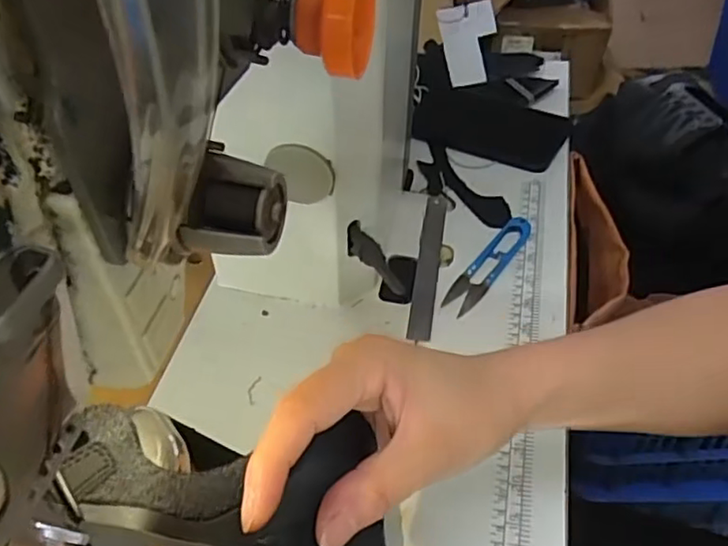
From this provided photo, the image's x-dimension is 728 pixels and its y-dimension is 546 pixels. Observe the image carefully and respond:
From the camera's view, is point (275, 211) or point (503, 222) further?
point (503, 222)

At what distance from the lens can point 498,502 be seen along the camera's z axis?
39.3 cm

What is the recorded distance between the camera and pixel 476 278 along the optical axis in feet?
1.702

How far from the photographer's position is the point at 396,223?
22.23 inches

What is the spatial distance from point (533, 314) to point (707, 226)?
0.241m

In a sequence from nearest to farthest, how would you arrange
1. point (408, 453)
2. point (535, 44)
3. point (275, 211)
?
point (275, 211) < point (408, 453) < point (535, 44)

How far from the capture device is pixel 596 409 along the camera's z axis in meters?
0.319

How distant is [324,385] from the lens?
23.8 cm

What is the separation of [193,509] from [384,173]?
0.430 meters

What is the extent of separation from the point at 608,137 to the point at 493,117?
0.398ft

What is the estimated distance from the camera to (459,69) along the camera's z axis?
17.78 inches

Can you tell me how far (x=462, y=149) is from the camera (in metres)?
0.641

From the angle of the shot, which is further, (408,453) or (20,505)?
(408,453)

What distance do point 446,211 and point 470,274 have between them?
9.3cm

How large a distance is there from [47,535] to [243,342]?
0.952 ft

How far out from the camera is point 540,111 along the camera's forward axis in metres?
0.648

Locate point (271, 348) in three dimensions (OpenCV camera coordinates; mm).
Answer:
(-71, 58, 479)

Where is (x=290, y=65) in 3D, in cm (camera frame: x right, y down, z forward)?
(-4.3, -12.2, 36.6)

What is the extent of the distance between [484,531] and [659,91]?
52.4cm

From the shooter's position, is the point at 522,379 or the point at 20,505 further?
the point at 522,379

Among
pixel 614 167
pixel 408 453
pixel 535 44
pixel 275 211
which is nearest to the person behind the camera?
pixel 275 211

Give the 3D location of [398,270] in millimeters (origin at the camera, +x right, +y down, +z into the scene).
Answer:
(30, -2, 548)

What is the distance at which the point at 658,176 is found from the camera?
61.1cm
